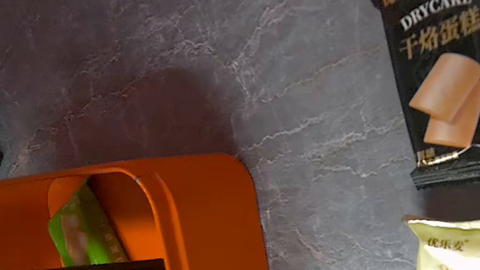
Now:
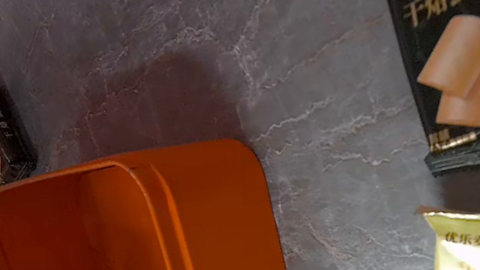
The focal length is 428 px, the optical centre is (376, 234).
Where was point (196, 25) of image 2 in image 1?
[195, 39]
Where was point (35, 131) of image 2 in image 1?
[4, 128]
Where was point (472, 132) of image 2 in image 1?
[455, 152]
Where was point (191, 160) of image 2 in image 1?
[189, 164]
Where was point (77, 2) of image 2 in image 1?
[68, 6]
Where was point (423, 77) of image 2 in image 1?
[414, 102]
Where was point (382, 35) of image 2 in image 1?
[376, 63]
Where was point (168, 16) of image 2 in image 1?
[167, 28]
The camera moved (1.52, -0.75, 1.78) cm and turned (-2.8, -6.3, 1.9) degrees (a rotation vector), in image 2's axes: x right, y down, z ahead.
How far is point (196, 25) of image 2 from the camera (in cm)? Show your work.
Match in image 1: (195, 39)
Lens distortion: small, but non-square pixels can throw off triangulation
Estimated depth ≈ 21.0 cm
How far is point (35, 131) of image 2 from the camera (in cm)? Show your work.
Match in image 1: (4, 128)
Lens distortion: small, but non-square pixels can throw off triangulation
Estimated depth ≈ 31.7 cm
